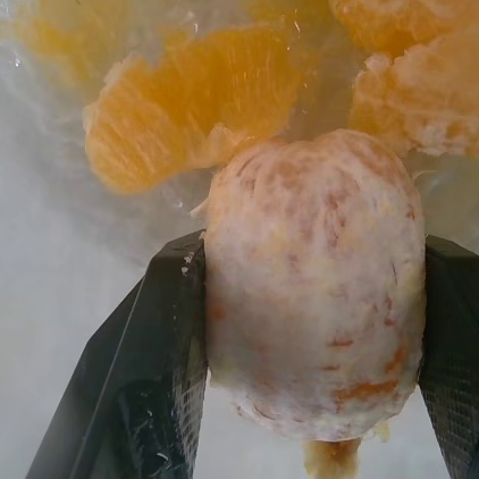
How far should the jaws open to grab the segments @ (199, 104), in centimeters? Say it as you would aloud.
Two centimetres
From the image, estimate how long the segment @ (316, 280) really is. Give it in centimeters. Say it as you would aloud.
Five centimetres
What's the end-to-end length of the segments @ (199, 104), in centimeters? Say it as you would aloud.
Four centimetres
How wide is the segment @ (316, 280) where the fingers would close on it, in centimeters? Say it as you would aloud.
Four centimetres
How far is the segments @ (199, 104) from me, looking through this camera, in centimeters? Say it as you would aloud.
Eight centimetres
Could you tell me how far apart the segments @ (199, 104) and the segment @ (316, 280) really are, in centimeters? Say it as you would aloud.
Four centimetres
